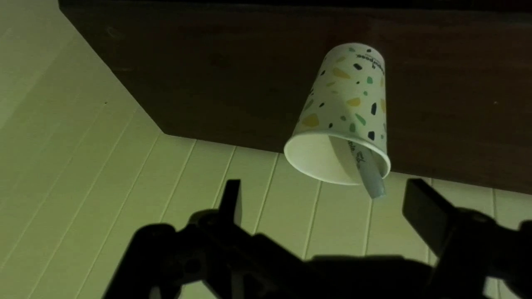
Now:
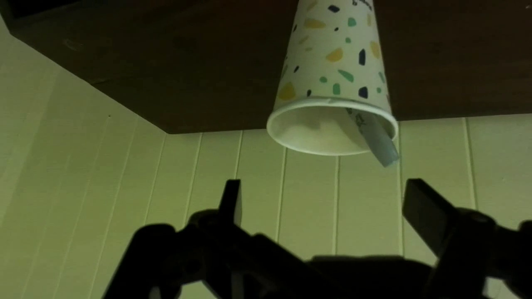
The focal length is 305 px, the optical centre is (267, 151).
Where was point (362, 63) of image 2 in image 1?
[373, 113]
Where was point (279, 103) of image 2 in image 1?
[302, 128]
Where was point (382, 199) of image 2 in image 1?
[351, 235]
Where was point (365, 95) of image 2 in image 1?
[372, 138]
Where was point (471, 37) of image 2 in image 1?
[451, 114]
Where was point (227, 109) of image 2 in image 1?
[230, 124]
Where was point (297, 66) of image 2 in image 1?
[323, 103]
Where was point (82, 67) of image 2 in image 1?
[112, 54]
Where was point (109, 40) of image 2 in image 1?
[150, 39]
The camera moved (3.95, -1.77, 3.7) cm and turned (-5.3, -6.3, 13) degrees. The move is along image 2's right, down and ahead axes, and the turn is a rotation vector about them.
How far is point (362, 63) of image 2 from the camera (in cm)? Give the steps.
In image 1: (373, 113)
Lens distortion: small
With the camera's turn undone = (373, 113) rotated by (5.3, 6.3, -13) degrees = (399, 53)
Shift in x = 399 − 362 = 37 px
Pixels from centre = 399 − 267 = 132 px
Depth = (focal length × move right − pixels from centre × move ahead) / shift = (305 × 3.95 − 132 × 3.7) / 37 = (1204.75 − 488.4) / 37 = 716.35 / 37 = 19.4 cm
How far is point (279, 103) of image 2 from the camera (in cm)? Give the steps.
In image 1: (302, 128)
Lens distortion: small
With the camera's turn undone = (302, 128) rotated by (5.3, 6.3, -13) degrees = (327, 87)
Shift in x = 327 − 279 = 48 px
Pixels from centre = 327 − 267 = 60 px
Depth = (focal length × move right − pixels from centre × move ahead) / shift = (305 × 3.95 − 60 × 3.7) / 48 = (1204.75 − 222) / 48 = 982.75 / 48 = 20.5 cm
